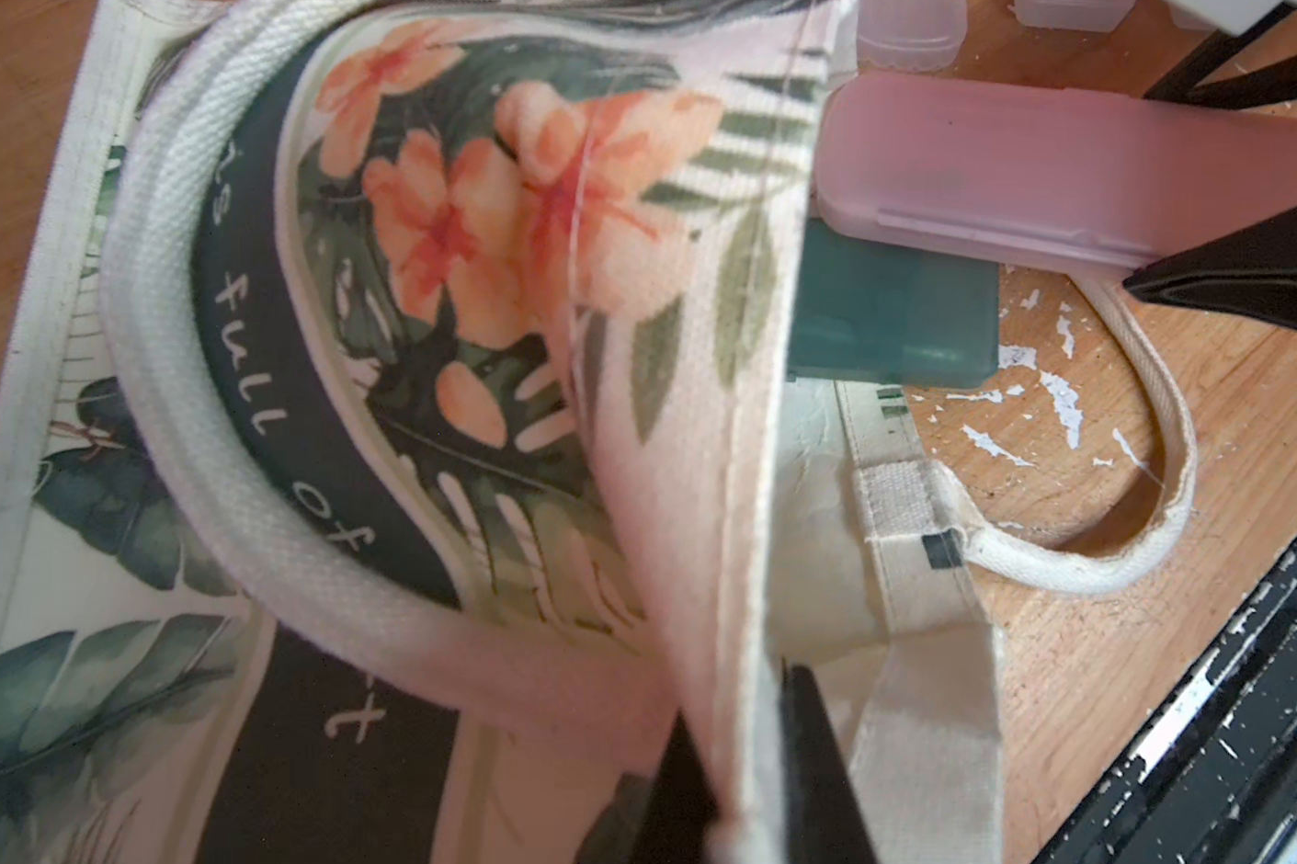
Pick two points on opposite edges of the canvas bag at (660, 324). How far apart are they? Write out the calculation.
Real span ≈ 35.2 cm
Edge pixels: (214, 26), (1053, 586)
Span in the image = √((1053 - 214)² + (586 - 26)²) = 1009 px
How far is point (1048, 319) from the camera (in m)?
0.333
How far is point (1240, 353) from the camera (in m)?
0.331
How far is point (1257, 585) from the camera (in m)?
0.294
